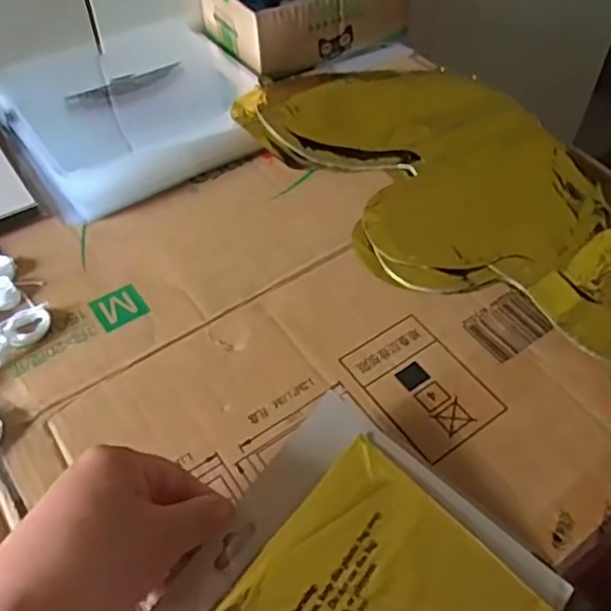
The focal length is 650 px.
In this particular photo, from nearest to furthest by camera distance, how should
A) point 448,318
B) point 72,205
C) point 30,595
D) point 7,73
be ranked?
point 30,595, point 448,318, point 72,205, point 7,73

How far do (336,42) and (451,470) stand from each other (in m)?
0.453

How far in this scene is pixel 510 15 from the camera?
5.409 ft

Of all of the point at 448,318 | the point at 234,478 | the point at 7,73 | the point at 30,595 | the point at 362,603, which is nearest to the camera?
the point at 30,595

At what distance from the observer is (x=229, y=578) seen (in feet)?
1.043

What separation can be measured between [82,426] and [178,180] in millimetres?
237

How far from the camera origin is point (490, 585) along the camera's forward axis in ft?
1.093

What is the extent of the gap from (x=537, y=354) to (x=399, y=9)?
415 millimetres

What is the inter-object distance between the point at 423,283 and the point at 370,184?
115 mm

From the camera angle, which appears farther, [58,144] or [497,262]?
[58,144]

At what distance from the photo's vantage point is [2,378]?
42.1 centimetres

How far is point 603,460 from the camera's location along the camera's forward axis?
1.276 ft

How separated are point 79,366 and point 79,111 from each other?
0.906 ft

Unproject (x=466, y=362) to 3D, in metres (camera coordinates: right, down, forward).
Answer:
(0.106, 0.038, 0.430)

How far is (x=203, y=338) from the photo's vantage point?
0.438 m

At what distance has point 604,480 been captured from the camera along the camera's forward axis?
382 mm

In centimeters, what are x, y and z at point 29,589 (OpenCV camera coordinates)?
(-9.8, 10.1, 23.3)

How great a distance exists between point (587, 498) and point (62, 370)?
331 millimetres

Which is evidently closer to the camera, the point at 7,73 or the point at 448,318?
the point at 448,318

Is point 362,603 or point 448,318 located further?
point 448,318

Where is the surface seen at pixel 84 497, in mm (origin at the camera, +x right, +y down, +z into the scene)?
(-90, 78, 266)

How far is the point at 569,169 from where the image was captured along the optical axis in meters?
0.537

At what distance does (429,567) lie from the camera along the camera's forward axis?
33.2 cm
